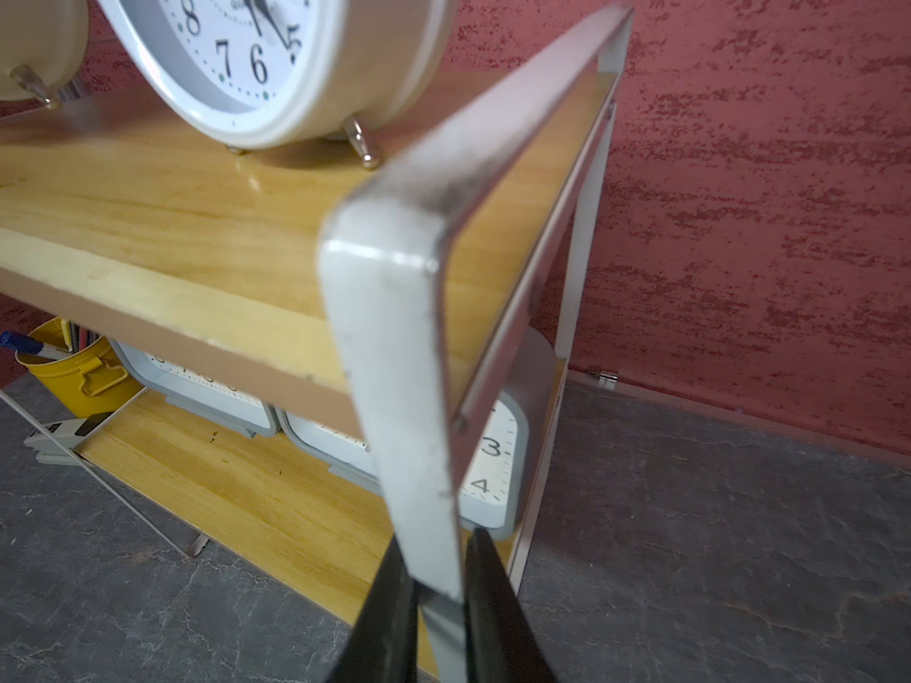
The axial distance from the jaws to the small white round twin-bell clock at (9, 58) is 9.7 cm.
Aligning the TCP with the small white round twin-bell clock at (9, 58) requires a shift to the left.
